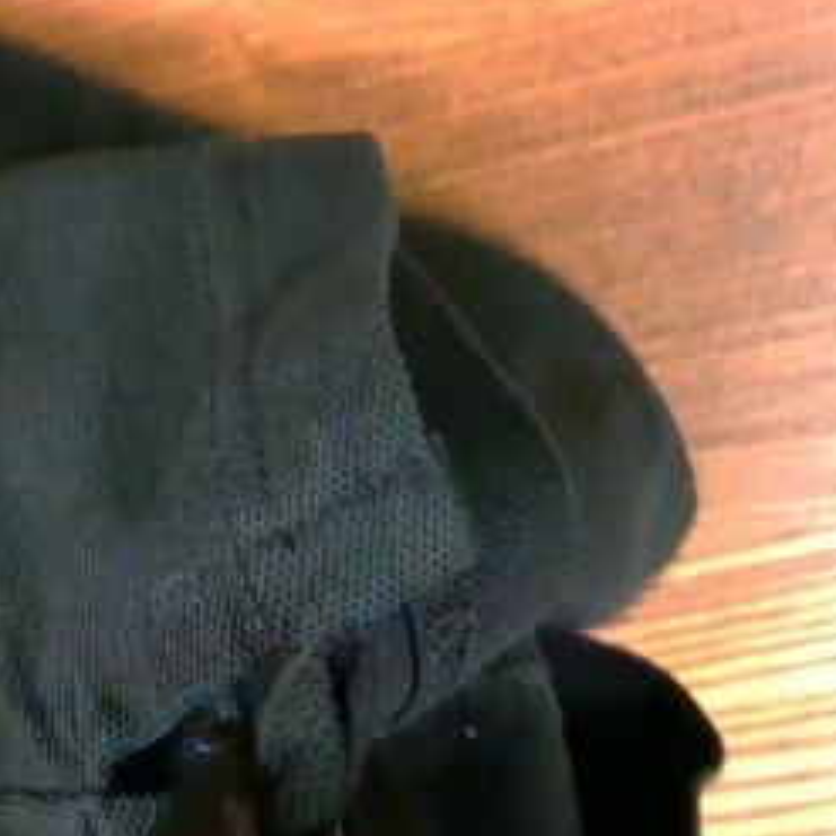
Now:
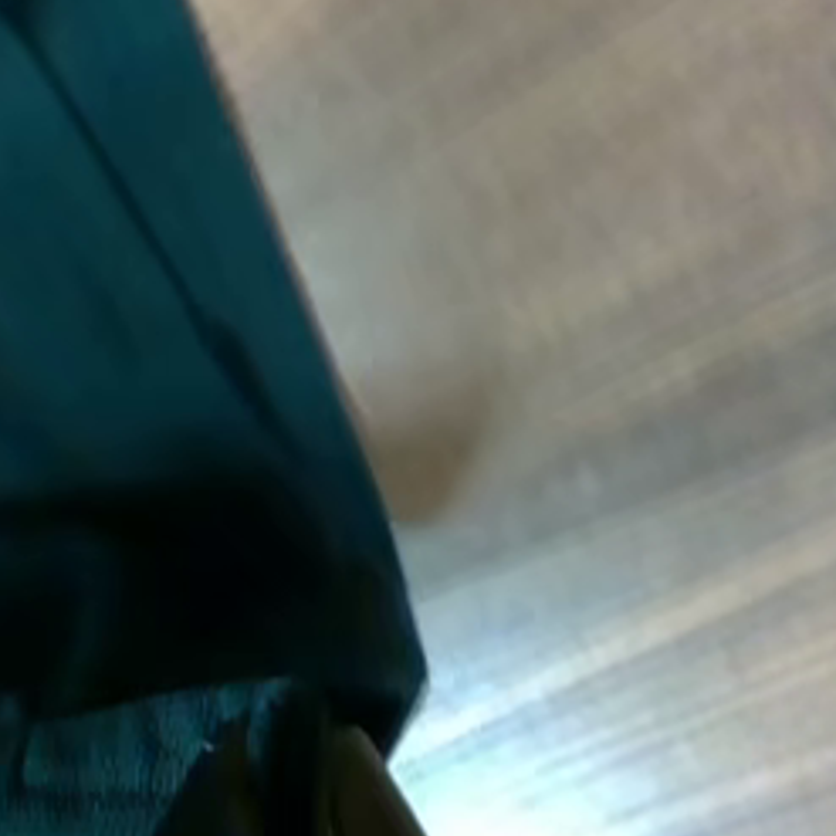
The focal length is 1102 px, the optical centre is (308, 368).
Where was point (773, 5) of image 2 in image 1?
out of view
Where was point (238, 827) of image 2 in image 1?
on the gripper
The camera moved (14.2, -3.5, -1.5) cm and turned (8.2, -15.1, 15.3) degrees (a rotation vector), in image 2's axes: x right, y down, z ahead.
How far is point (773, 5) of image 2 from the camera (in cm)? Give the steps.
Same point in image 1: out of view, so can't triangulate
Depth ≈ 17.0 cm
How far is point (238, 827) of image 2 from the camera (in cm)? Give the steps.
Same point in image 1: it moves with the camera, so can't triangulate
Depth ≈ 7.1 cm
